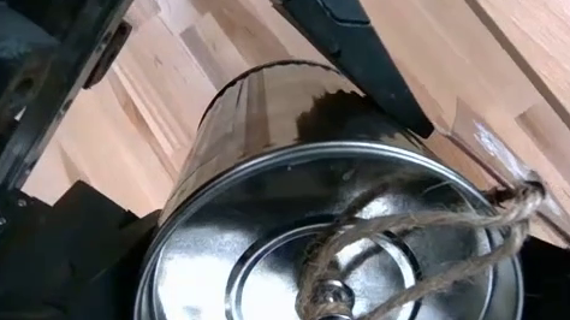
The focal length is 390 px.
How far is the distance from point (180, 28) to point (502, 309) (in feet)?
1.50

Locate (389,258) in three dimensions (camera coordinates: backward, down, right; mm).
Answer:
(-78, 20, 21)

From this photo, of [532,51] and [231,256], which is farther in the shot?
[532,51]

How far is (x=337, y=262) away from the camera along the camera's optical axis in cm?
7.7

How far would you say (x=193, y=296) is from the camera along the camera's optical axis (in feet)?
0.26

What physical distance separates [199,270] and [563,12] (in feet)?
0.92

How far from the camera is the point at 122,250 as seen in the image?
0.08 m

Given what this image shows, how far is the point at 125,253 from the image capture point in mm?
76

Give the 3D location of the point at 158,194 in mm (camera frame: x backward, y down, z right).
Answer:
(-442, 39, -144)

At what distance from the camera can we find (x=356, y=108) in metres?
0.09

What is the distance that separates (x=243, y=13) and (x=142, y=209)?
253 mm

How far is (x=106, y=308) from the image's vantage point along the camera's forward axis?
0.07m

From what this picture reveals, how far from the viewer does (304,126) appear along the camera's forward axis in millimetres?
77

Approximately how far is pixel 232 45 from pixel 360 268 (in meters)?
0.41

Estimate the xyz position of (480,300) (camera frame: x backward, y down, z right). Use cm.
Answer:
(-8.7, 3.1, 4.4)

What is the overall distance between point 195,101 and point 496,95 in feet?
1.04

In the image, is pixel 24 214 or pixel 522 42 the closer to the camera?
pixel 24 214

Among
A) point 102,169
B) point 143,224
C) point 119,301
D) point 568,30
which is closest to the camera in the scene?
point 119,301

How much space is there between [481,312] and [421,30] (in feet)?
1.21

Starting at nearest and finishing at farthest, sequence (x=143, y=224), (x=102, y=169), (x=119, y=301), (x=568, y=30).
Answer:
1. (x=119, y=301)
2. (x=143, y=224)
3. (x=568, y=30)
4. (x=102, y=169)

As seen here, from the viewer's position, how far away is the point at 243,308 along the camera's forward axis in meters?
0.08

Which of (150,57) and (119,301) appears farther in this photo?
(150,57)

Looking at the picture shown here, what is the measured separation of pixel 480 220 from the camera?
0.240 feet
